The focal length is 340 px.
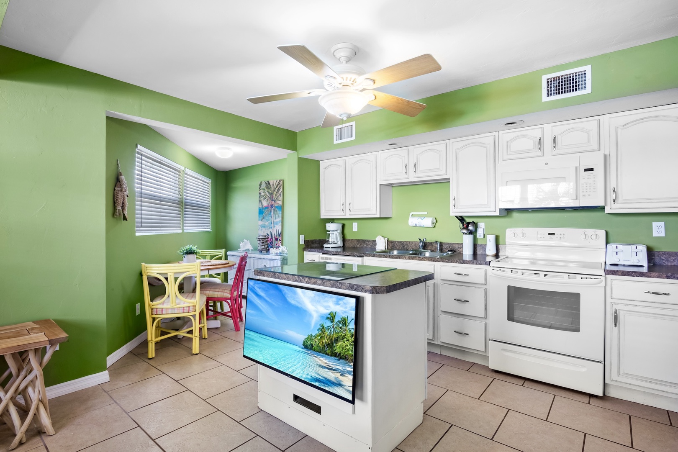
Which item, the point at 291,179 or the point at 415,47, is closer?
the point at 415,47

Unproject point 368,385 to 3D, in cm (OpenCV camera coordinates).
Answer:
(15, 82, 174)

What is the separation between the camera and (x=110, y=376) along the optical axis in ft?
9.39

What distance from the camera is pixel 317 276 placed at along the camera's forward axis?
1945 millimetres

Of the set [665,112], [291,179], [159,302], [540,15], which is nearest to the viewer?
[540,15]

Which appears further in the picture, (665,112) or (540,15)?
(665,112)

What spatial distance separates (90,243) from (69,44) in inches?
56.6

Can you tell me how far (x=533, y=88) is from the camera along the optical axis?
9.02ft

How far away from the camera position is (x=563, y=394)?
101 inches

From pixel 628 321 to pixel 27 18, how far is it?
436 centimetres

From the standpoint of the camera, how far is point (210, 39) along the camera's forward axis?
7.54 feet

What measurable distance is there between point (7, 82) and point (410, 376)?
3340 millimetres

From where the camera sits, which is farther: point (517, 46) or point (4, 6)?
point (517, 46)

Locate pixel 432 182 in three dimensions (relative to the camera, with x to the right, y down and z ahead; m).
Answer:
(1.07, -0.50, 3.88)

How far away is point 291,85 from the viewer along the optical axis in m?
3.01

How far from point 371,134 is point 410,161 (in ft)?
1.77

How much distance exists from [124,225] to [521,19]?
3.69 m

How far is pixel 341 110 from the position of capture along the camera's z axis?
7.41 ft

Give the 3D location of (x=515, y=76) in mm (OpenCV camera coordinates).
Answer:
(1476, -1245, 2834)

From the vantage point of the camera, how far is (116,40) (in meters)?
2.30

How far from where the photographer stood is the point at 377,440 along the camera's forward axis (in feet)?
5.90

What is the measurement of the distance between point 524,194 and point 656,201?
88 centimetres

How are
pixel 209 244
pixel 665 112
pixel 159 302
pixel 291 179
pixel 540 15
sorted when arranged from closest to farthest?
pixel 540 15 → pixel 665 112 → pixel 159 302 → pixel 291 179 → pixel 209 244
